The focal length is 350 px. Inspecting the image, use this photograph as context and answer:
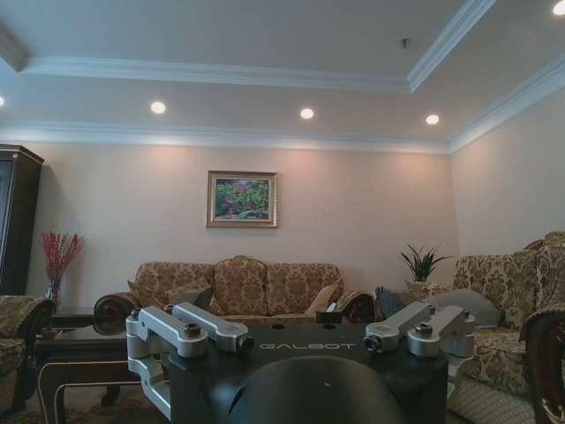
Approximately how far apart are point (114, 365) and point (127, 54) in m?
2.466

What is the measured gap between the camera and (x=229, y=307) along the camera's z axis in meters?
3.325

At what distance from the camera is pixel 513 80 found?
3.099m

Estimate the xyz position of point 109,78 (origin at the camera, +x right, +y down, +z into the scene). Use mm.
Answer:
(-1457, -1184, 2975)

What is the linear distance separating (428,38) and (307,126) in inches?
61.93

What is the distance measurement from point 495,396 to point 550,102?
2.635m

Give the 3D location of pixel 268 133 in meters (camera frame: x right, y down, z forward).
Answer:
(-0.107, -0.952, 4.075)

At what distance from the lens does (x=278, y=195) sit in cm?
396.4

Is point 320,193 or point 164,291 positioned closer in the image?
point 164,291

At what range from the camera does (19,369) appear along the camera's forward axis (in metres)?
2.040

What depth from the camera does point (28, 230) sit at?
349.3cm

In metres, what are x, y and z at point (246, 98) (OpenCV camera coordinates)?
(-0.303, -1.129, 3.356)

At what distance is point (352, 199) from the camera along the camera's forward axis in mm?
4054

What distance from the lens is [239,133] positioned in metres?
4.038

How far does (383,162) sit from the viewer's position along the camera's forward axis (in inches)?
165.10

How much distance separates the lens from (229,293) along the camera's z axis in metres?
3.381

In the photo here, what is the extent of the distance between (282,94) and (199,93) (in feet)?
2.574

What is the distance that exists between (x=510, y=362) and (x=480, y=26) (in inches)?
88.30

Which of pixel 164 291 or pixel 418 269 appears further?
pixel 418 269

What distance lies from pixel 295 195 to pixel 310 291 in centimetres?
113.8

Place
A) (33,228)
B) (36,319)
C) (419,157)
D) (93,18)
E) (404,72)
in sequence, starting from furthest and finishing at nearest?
1. (419,157)
2. (33,228)
3. (404,72)
4. (93,18)
5. (36,319)

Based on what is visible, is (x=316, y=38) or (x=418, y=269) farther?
(x=418, y=269)

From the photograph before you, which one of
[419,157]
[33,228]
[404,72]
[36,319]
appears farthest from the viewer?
[419,157]
